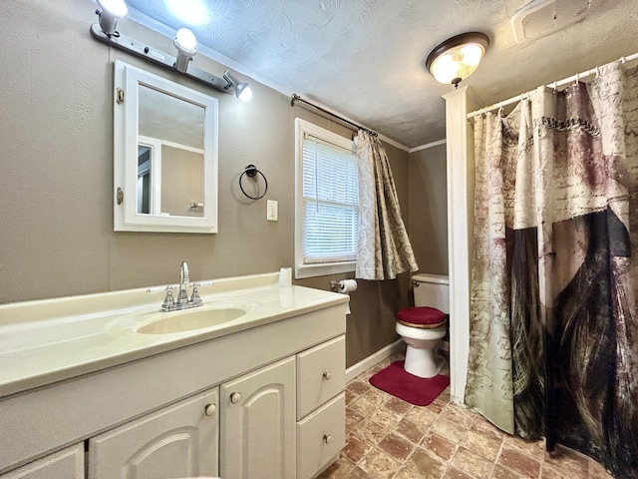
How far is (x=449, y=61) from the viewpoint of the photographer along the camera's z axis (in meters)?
1.26

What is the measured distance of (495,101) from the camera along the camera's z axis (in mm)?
1804

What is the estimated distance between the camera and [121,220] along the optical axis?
3.26ft

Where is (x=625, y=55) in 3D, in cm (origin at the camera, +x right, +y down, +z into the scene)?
(166, -100, 132)

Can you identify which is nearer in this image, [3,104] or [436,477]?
[3,104]

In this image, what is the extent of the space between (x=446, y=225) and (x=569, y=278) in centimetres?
120

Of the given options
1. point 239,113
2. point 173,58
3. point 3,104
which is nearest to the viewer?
point 3,104

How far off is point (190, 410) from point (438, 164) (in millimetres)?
2716

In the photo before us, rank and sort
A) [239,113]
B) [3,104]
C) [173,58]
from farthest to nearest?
1. [239,113]
2. [173,58]
3. [3,104]

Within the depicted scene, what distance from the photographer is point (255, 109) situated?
4.73 ft

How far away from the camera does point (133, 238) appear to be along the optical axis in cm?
103

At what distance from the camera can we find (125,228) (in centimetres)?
100

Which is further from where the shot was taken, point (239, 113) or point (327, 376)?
point (239, 113)

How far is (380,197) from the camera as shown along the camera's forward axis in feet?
6.47

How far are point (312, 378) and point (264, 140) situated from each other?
4.28 feet

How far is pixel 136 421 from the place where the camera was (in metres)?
0.64

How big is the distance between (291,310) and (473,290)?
50.0 inches

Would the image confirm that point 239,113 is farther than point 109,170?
Yes

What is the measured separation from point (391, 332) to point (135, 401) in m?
2.17

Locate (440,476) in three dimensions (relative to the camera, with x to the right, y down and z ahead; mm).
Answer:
(561, 1097, 1130)

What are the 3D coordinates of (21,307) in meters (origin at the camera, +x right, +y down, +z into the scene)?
(-0.98, 0.23, 0.81)

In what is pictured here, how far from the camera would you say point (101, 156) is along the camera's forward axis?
968mm

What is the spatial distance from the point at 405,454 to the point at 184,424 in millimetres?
1142
